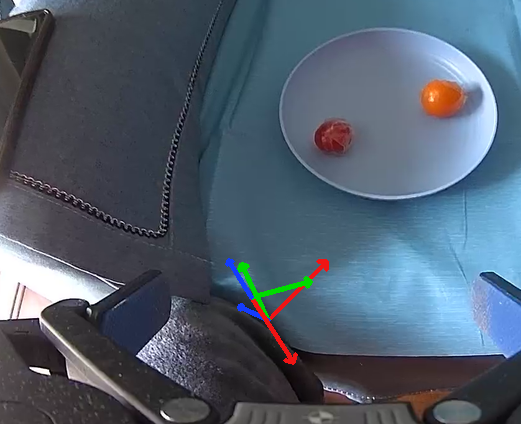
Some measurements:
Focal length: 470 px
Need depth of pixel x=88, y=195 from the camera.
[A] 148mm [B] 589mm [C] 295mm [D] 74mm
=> [C] 295mm
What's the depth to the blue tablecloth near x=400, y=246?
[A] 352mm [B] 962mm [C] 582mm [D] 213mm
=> [A] 352mm
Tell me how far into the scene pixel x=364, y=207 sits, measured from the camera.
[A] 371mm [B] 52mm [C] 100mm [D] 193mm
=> [A] 371mm
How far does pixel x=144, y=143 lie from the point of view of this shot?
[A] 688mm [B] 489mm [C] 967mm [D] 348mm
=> [D] 348mm
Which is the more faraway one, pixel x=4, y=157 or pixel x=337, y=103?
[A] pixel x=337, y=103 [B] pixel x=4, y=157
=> [A] pixel x=337, y=103
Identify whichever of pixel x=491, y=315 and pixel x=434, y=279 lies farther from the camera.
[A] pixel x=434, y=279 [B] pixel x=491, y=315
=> [A] pixel x=434, y=279
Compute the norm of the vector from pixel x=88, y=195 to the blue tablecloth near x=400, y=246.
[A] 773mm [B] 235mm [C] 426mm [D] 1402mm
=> [B] 235mm
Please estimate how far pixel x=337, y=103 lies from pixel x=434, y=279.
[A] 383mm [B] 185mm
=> [B] 185mm
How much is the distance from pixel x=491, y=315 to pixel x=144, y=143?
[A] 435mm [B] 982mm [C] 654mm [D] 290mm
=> [D] 290mm
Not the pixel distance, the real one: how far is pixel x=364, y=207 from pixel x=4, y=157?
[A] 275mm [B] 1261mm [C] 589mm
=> [A] 275mm
